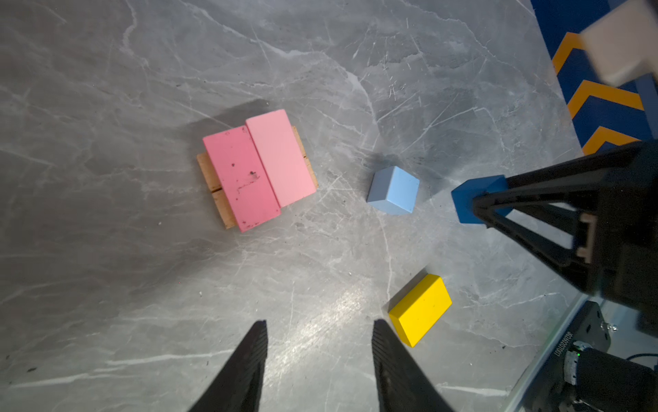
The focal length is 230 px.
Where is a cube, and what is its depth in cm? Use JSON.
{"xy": [394, 187], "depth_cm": 19.3}
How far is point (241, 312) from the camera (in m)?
0.169
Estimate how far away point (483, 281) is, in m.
0.266
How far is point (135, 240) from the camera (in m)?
0.150
